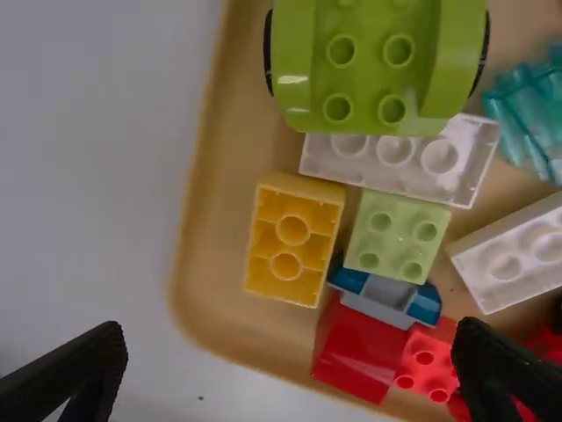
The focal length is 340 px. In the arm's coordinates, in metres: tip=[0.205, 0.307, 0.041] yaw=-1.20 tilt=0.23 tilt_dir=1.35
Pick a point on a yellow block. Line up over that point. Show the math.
Yellow block: at (294, 239)
Spot straight below the gripper: (313, 259)
Error right in the image ≈ -0.007 m
Error up in the image ≈ 0.009 m
Image right, in the arm's axes = (cos(yaw), sin(yaw)) = (cos(-1.20), sin(-1.20)) = (0.362, -0.932)
Image up, in the arm's axes = (-sin(yaw), cos(yaw)) = (0.932, 0.362)
Move = error right * image right + error up * image up = -0.007 * (0.362, -0.932) + 0.009 * (0.932, 0.362) = (0.006, 0.010) m
Goal = tip + move = (0.205, 0.307) + (0.006, 0.010) = (0.211, 0.317) m
Length of the move = sqrt(0.006^2 + 0.010^2) = 0.012 m
Lined up before moving (within 0.02 m)? 0.012 < 0.02, so yes
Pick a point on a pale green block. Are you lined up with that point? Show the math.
Pale green block: at (399, 236)
Spot straight below the gripper: (313, 259)
Error right in the image ≈ 0.033 m
Error up in the image ≈ 0.012 m
Image right, in the arm's axes = (cos(yaw), sin(yaw)) = (cos(-1.20), sin(-1.20)) = (0.362, -0.932)
Image up, in the arm's axes = (-sin(yaw), cos(yaw)) = (0.932, 0.362)
Move = error right * image right + error up * image up = 0.033 * (0.362, -0.932) + 0.012 * (0.932, 0.362) = (0.023, -0.026) m
Goal = tip + move = (0.205, 0.307) + (0.023, -0.026) = (0.228, 0.281) m
Length of the move = sqrt(0.023^2 + (-0.026)^2) = 0.035 m
Lined up (within 0.02 m)? 0.035 >= 0.02, so no
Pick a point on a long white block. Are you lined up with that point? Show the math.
Long white block: at (400, 159)
Spot straight below the gripper: (313, 259)
Error right in the image ≈ 0.032 m
Error up in the image ≈ 0.041 m
Image right, in the arm's axes = (cos(yaw), sin(yaw)) = (cos(-1.20), sin(-1.20)) = (0.362, -0.932)
Image up, in the arm's axes = (-sin(yaw), cos(yaw)) = (0.932, 0.362)
Move = error right * image right + error up * image up = 0.032 * (0.362, -0.932) + 0.041 * (0.932, 0.362) = (0.050, -0.015) m
Goal = tip + move = (0.205, 0.307) + (0.050, -0.015) = (0.255, 0.292) m
Length of the move = sqrt(0.050^2 + (-0.015)^2) = 0.052 m
Lined up (within 0.02 m)? 0.052 >= 0.02, so no
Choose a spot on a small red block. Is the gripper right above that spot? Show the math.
Small red block: at (428, 362)
Spot straight below the gripper: (313, 259)
Error right in the image ≈ 0.052 m
Error up in the image ≈ -0.050 m
Image right, in the arm's axes = (cos(yaw), sin(yaw)) = (cos(-1.20), sin(-1.20)) = (0.362, -0.932)
Image up, in the arm's axes = (-sin(yaw), cos(yaw)) = (0.932, 0.362)
Move = error right * image right + error up * image up = 0.052 * (0.362, -0.932) + (-0.050) * (0.932, 0.362) = (-0.028, -0.067) m
Goal = tip + move = (0.205, 0.307) + (-0.028, -0.067) = (0.177, 0.240) m
Length of the move = sqrt((-0.028)^2 + (-0.067)^2) = 0.073 m
Lined up (within 0.02 m)? 0.073 >= 0.02, so no
